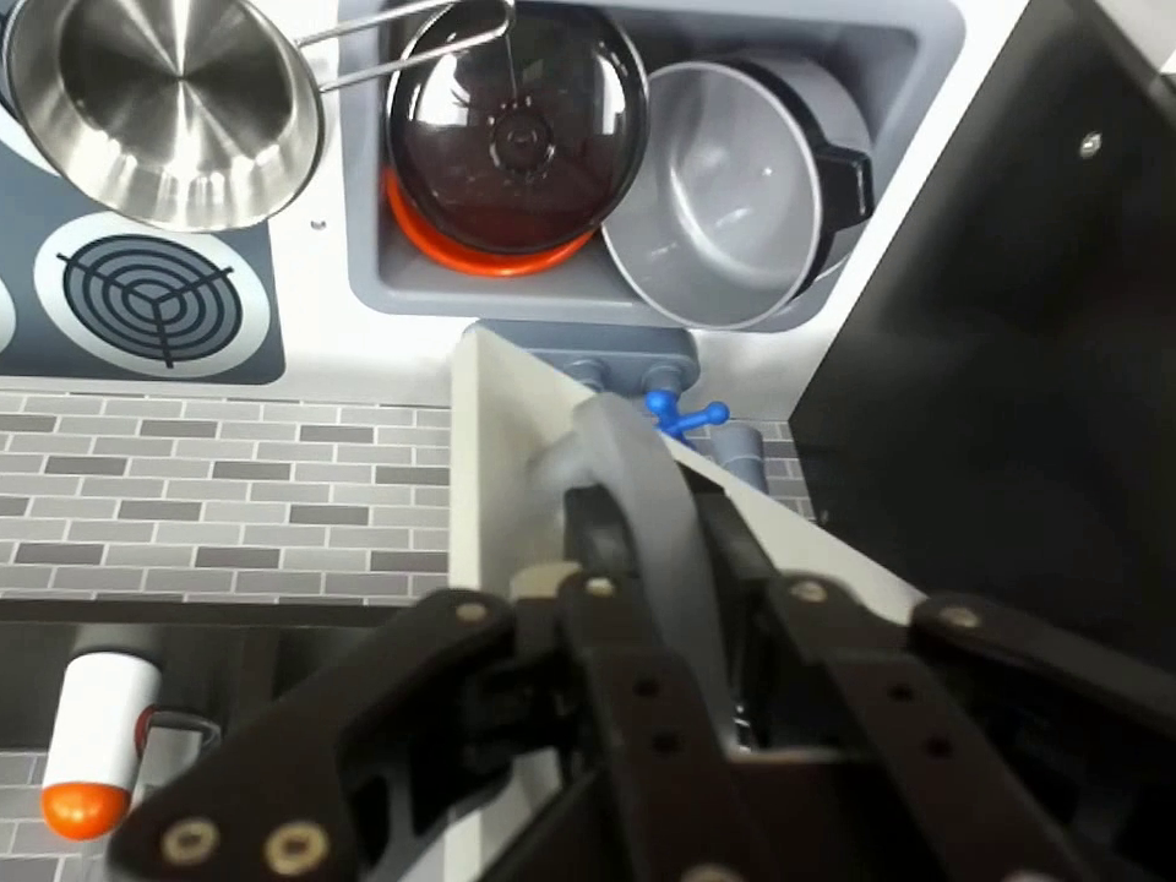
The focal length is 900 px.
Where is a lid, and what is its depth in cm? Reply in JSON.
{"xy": [520, 136], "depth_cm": 40.4}
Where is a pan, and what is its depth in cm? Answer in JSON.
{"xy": [170, 116], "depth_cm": 37.9}
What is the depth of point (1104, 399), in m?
0.315
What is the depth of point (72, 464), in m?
0.490
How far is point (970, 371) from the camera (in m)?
0.387
